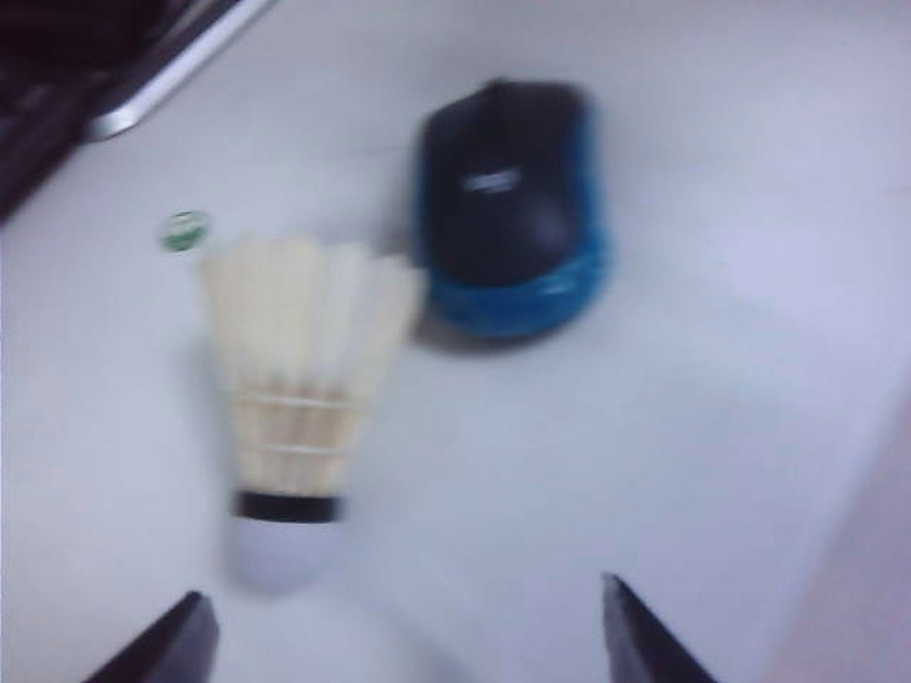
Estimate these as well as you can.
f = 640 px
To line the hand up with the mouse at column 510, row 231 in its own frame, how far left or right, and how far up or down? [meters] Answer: right: 0.019 m, then up: 0.023 m
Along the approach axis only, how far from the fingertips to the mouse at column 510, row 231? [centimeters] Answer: around 9.8 cm
